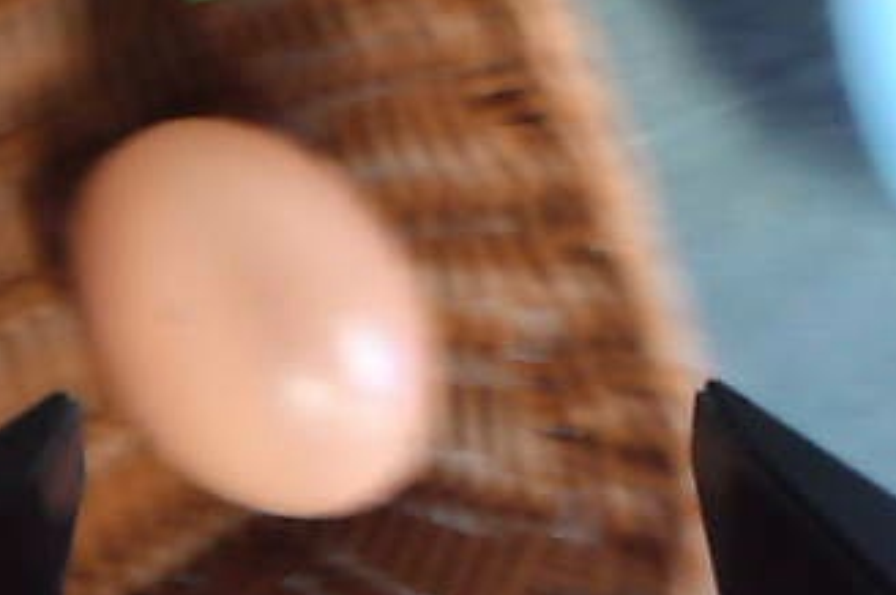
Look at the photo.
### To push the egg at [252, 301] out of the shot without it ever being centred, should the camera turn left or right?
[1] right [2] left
1

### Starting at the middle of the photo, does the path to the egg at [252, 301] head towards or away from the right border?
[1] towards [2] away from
2

